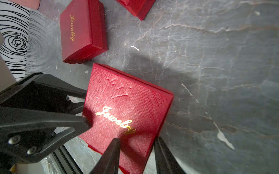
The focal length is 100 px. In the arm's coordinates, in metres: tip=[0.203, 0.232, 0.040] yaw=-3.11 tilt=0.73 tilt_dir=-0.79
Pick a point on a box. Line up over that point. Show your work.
Box: pixel (128, 102)
Spot straight below the gripper: (137, 142)
Offset right in the picture ≈ -0.004 m
Offset up in the picture ≈ 0.036 m
Picture right, in the arm's axes = (cos(yaw), sin(yaw)) = (cos(-3.11), sin(-3.11)) = (-1.000, -0.032)
Picture up, in the arm's axes = (-sin(yaw), cos(yaw)) = (0.032, -1.000)
Move = offset right * picture right + offset up * picture up = -0.004 * (-1.000, -0.032) + 0.036 * (0.032, -1.000) = (0.005, -0.036) m
New position = tip + move = (0.203, 0.232) + (0.005, -0.036) = (0.208, 0.196) m
Distance to move = sqrt(0.005^2 + (-0.036)^2) = 0.036 m
Lined up before the move (within 0.02 m)? 0.036 >= 0.02, so no
